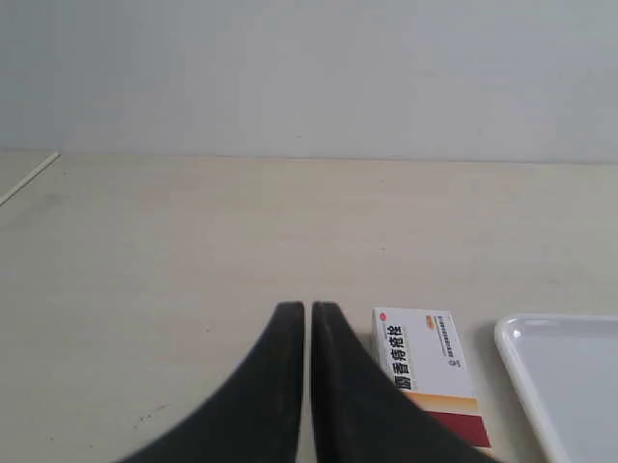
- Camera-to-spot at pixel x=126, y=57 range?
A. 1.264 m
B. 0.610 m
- B.
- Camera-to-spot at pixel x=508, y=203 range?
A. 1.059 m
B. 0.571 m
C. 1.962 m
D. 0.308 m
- B.
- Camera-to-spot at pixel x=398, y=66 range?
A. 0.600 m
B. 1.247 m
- A.
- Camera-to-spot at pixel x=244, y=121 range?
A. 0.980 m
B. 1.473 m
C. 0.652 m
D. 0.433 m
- C.
